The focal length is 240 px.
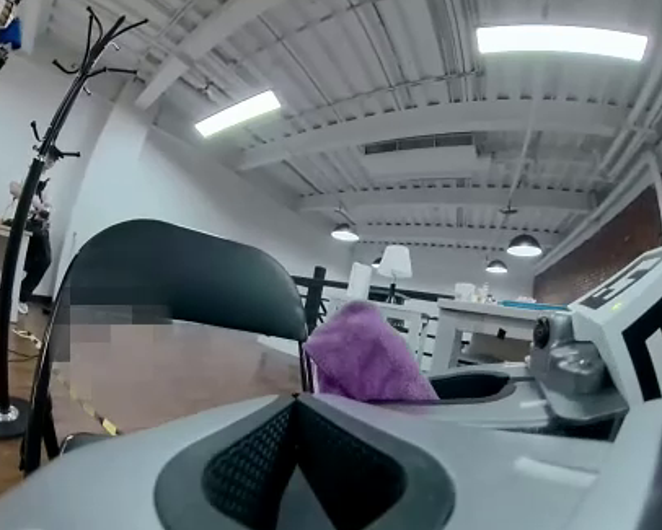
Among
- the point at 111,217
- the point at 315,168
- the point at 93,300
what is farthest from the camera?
the point at 315,168

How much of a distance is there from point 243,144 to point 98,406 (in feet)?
12.824

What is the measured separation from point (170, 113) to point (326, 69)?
2.190 metres

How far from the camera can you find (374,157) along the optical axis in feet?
10.583

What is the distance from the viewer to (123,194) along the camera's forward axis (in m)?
2.219

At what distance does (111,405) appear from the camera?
76.8cm

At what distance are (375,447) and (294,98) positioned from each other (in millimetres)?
3312

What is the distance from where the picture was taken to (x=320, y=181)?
14.830 ft

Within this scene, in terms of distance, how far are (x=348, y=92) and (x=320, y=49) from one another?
1.999 feet

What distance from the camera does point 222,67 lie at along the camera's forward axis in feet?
6.829

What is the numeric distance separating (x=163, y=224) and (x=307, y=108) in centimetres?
303.9

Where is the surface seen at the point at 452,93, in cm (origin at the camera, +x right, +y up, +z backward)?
(133.9, 180.7, -227.4)

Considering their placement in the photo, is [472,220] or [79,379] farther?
[472,220]

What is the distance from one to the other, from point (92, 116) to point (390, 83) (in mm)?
3341

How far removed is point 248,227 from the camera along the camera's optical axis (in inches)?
160.32

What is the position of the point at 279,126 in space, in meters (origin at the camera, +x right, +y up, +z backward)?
(-0.663, 1.948, -3.147)

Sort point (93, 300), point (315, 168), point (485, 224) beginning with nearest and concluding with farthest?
1. point (93, 300)
2. point (315, 168)
3. point (485, 224)

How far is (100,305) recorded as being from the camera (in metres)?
0.261

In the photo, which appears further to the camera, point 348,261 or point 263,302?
point 348,261

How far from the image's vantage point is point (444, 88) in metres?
2.238

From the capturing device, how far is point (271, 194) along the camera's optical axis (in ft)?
14.630

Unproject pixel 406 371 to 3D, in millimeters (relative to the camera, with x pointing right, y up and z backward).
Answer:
(45, -60, -135)
